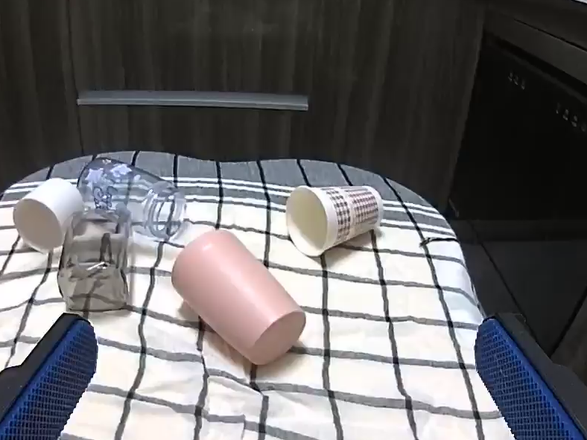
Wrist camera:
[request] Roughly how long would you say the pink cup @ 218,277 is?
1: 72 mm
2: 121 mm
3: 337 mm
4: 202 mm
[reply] 2: 121 mm
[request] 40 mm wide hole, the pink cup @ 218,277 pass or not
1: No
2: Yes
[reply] 1: No
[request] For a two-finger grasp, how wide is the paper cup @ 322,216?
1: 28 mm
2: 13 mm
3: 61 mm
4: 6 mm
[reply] 3: 61 mm
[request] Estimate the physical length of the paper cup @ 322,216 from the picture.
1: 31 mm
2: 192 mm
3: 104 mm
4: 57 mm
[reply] 3: 104 mm
